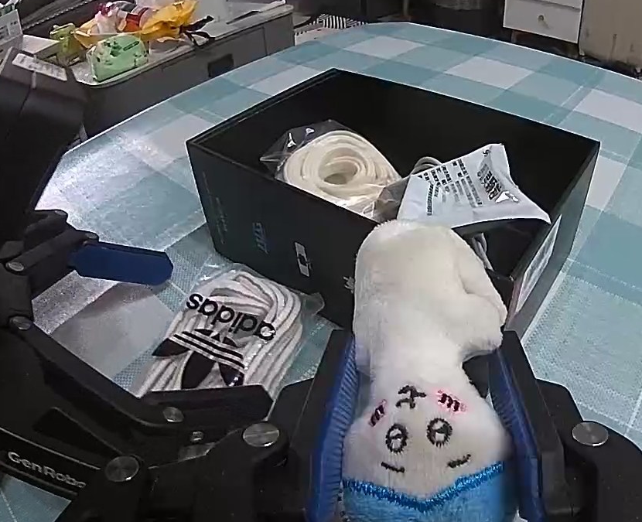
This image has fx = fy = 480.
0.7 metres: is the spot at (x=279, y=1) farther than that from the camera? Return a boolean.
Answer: true
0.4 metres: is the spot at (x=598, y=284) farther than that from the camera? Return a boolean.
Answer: false
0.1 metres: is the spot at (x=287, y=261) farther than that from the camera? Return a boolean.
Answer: true
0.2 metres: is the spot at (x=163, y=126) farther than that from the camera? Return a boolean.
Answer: true
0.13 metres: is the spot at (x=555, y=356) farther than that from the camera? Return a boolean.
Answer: true
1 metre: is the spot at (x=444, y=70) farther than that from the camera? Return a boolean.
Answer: false
